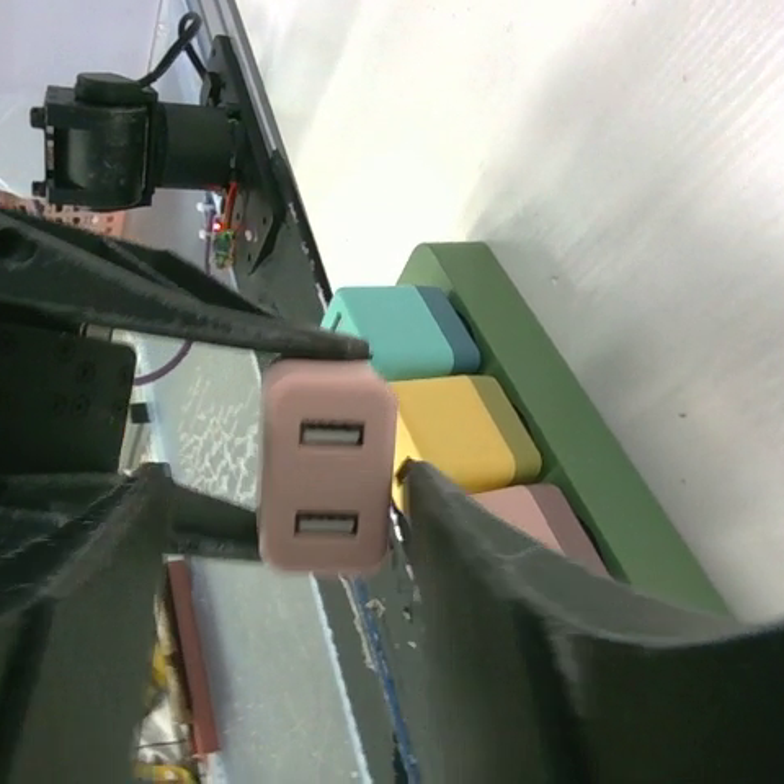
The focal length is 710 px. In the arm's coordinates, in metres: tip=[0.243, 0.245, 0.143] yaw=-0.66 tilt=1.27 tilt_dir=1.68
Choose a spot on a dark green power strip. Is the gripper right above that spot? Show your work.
Dark green power strip: at (649, 559)
Going straight down, the gripper lands at: (715, 425)
Offset right in the image ≈ -0.005 m
Offset up in the image ≈ -0.041 m
Image right, in the arm's axes = (cos(yaw), sin(yaw)) = (cos(-0.66), sin(-0.66)) = (0.790, -0.613)
Image up, in the arm's axes = (-sin(yaw), cos(yaw)) = (0.613, 0.790)
Move = offset right × image right + offset up × image up = -0.005 × (0.790, -0.613) + (-0.041) × (0.613, 0.790) = (-0.029, -0.029) m
Goal = tip + move = (0.243, 0.245) + (-0.029, -0.029) = (0.214, 0.216) m
Distance to move = √((-0.029)² + (-0.029)²) = 0.041 m
Lined up (within 0.02 m)? 0.041 ≥ 0.02, so no
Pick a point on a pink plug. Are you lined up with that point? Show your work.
Pink plug: at (327, 399)
Going straight down, the gripper lands at: (715, 425)
Offset right in the image ≈ 0.017 m, ignoring height (the point only appears left of the landing spot because of the viewpoint)
Offset up in the image ≈ 0.018 m
Image right, in the arm's axes = (cos(yaw), sin(yaw)) = (cos(-0.66), sin(-0.66)) = (0.790, -0.613)
Image up, in the arm's axes = (-sin(yaw), cos(yaw)) = (0.613, 0.790)
Move = offset right × image right + offset up × image up = 0.017 × (0.790, -0.613) + 0.018 × (0.613, 0.790) = (0.024, 0.004) m
Goal = tip + move = (0.243, 0.245) + (0.024, 0.004) = (0.267, 0.249) m
Distance to move = √(0.024² + 0.004²) = 0.024 m
Lined up (within 0.02 m)? 0.024 ≥ 0.02, so no
